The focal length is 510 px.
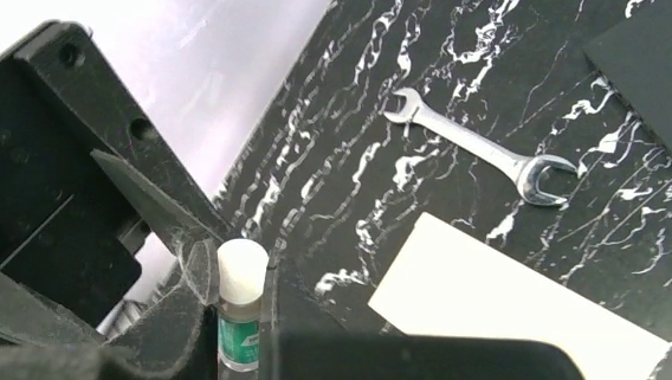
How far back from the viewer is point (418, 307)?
495 millimetres

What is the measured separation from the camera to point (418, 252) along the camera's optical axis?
51.5 centimetres

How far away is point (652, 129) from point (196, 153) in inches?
21.47

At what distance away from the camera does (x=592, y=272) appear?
1.407 feet

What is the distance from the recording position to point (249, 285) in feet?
0.39

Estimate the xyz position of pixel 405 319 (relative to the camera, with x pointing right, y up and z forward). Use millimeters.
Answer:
(64, -123, 498)

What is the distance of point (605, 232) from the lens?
0.43 metres

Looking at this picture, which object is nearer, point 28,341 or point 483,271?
point 28,341

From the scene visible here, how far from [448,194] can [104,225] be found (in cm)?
38.9

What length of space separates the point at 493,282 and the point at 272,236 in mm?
277

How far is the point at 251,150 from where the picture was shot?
716 millimetres

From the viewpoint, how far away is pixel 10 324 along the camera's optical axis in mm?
134

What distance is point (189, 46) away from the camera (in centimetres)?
66.6

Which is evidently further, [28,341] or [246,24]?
[246,24]

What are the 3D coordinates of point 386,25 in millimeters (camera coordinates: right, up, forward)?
(61, 206, 657)

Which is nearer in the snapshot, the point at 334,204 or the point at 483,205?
the point at 483,205

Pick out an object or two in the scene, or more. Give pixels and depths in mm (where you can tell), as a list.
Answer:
- green glue stick [239,316]
- steel wrench [479,147]: 518 mm

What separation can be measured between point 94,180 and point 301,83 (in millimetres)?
549
